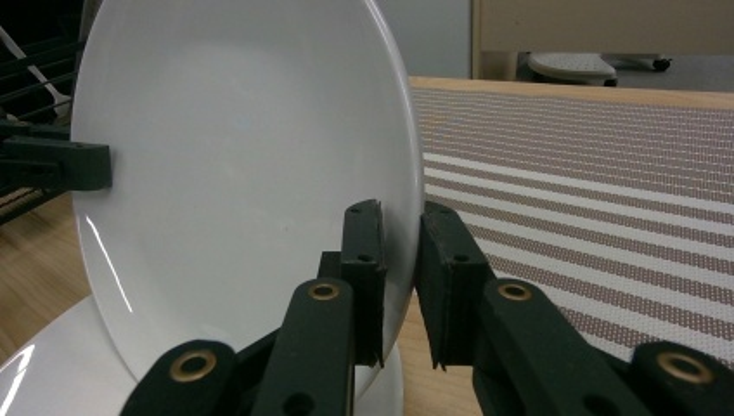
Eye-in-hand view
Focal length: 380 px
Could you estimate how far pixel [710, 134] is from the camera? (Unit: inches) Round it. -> I'd say 12 in.
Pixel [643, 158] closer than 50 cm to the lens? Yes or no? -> yes
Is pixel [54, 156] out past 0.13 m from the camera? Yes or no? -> yes
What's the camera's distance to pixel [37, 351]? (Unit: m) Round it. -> Estimated at 0.20 m.
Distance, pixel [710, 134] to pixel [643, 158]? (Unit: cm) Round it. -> Approximately 7 cm.
